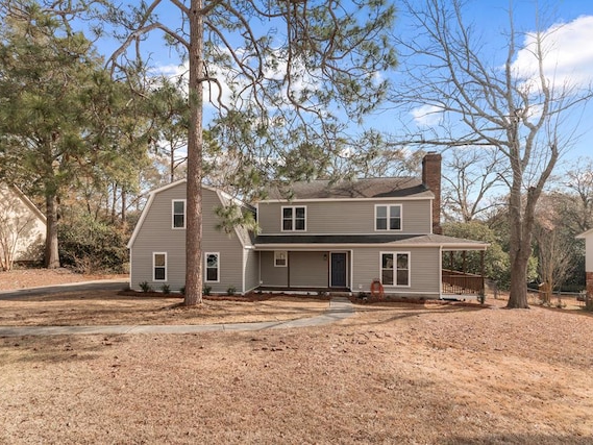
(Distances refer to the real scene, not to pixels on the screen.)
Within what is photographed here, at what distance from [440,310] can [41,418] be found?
41.8ft

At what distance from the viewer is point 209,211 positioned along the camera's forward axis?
53.7 feet

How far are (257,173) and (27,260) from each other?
67.7 ft

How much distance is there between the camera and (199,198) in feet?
37.9

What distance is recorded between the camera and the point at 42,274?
21053 mm

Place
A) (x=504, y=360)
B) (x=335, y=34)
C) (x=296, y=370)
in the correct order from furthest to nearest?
(x=335, y=34)
(x=504, y=360)
(x=296, y=370)

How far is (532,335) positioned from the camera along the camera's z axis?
10.2 meters

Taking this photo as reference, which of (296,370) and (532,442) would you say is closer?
(532,442)

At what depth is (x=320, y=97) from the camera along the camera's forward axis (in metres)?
11.4

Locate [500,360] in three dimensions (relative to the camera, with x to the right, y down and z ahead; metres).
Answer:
(4.19, 2.83, 7.77)

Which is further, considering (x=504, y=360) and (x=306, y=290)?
(x=306, y=290)

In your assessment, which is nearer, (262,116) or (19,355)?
(19,355)

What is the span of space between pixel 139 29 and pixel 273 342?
9053mm

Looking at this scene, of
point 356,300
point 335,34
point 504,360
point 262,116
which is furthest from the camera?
point 356,300

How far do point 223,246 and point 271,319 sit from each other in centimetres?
640

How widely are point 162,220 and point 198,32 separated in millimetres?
8341

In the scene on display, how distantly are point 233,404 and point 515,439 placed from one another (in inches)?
135

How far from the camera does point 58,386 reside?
5493 millimetres

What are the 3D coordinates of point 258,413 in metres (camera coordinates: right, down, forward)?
(-0.48, 2.45, 4.77)

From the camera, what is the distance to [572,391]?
614 cm

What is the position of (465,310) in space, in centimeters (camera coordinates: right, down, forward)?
(634, 329, 1419)

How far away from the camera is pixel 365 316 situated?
11.7m

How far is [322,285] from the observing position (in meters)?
18.3
